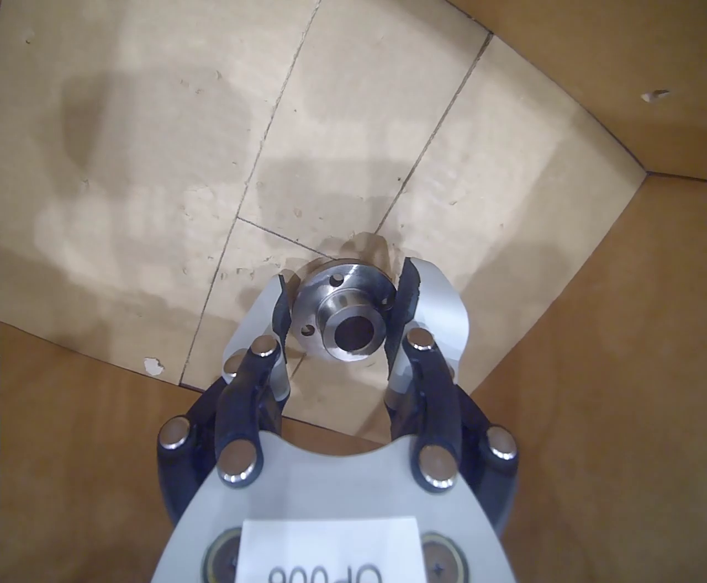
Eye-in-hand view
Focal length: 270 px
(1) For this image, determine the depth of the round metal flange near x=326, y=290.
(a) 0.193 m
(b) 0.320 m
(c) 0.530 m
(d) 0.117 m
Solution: d
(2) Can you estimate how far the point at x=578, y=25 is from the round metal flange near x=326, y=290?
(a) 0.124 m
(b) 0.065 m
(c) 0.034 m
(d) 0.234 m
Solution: a
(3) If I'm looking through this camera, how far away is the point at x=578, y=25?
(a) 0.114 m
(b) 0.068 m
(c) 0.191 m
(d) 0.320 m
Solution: b
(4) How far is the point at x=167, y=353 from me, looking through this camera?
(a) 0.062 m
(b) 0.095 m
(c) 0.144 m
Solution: c
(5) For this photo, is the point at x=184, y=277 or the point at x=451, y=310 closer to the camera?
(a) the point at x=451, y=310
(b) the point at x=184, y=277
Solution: a
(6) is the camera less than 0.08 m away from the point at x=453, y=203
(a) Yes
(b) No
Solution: b
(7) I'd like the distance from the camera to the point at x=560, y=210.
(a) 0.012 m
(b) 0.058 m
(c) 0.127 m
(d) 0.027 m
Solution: c
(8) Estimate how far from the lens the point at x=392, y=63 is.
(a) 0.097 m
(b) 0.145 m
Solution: a
